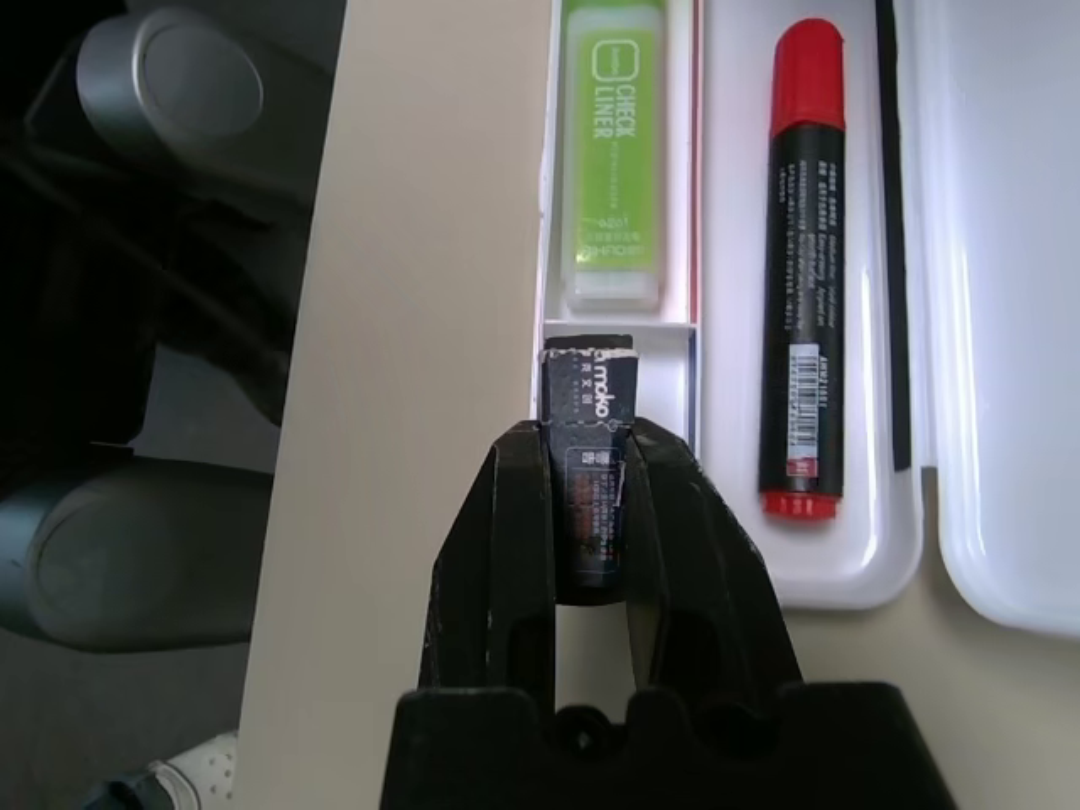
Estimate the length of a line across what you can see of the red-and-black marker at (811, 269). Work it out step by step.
Real size ≈ 1.6 cm
Opposite edges: (766, 269), (842, 270)
Size in the image = √((842 − 766)² + (270 − 269)²) = 76 px
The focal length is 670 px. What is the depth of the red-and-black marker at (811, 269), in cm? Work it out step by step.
Distance = focal length × real size / size in the image = 670 × 1.6 / 76 = 14.1 cm
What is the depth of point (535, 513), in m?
0.10
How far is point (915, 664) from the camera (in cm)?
15.0
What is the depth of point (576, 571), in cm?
11.5
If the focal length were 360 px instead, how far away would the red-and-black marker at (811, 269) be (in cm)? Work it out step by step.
Distance = focal length × real size / size in the image = 360 × 1.6 / 76 = 7.6 cm
